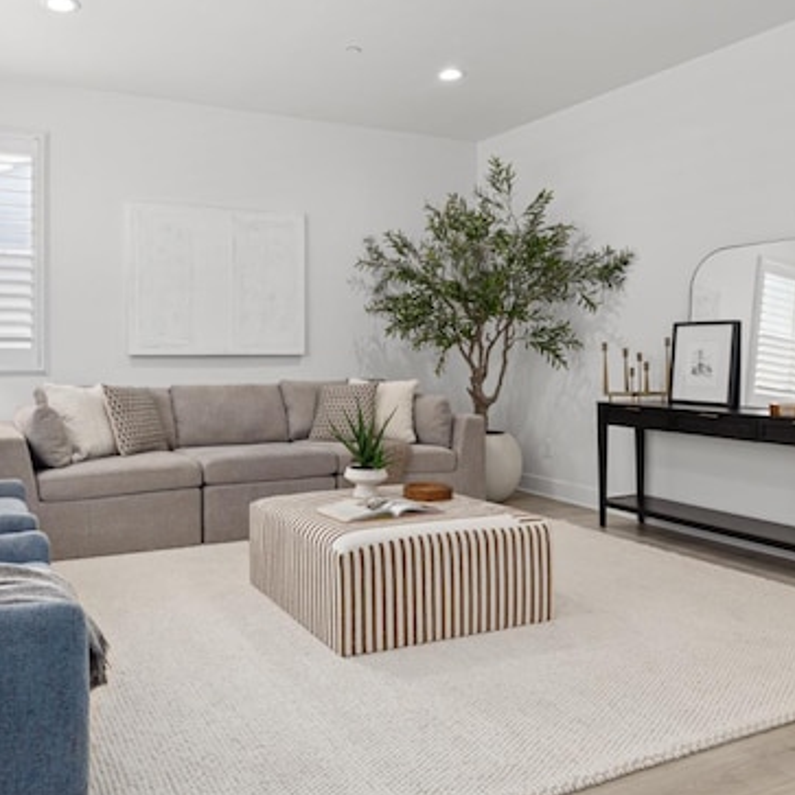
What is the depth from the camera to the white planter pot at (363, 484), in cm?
311.9
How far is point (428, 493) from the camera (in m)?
3.250
